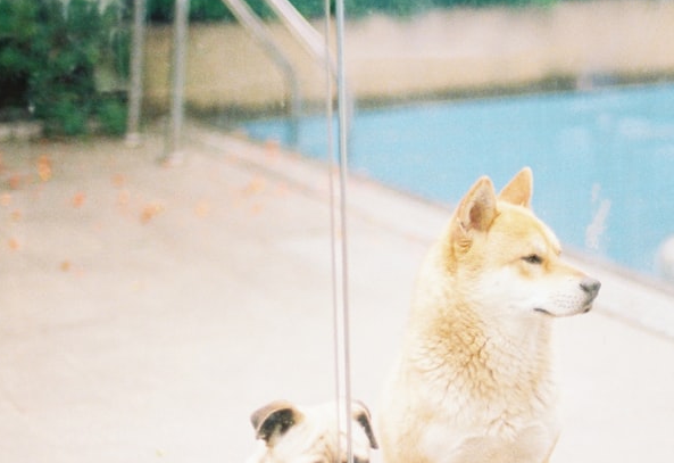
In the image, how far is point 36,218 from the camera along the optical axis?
3446 millimetres

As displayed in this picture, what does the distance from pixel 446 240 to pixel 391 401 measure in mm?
455

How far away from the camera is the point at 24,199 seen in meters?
3.42

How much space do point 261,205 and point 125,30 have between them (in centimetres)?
62

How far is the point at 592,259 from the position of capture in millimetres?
3678

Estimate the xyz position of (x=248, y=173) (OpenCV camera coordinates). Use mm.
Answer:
(-242, -158, 3619)

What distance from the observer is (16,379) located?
11.7 ft

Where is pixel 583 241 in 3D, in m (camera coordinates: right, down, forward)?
(0.69, 0.03, 3.63)

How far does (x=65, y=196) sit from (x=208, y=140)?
0.41 meters

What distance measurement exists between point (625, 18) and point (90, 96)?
1552 millimetres

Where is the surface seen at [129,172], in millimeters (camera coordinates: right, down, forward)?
(-551, -156, 3528)

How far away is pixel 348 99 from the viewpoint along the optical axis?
3.44 m

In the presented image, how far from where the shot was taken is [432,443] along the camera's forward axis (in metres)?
3.39

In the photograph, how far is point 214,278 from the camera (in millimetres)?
3769

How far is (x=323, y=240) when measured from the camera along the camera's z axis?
358 cm

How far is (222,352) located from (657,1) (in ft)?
5.37

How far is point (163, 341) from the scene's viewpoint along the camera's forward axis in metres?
3.75

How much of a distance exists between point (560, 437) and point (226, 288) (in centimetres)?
107
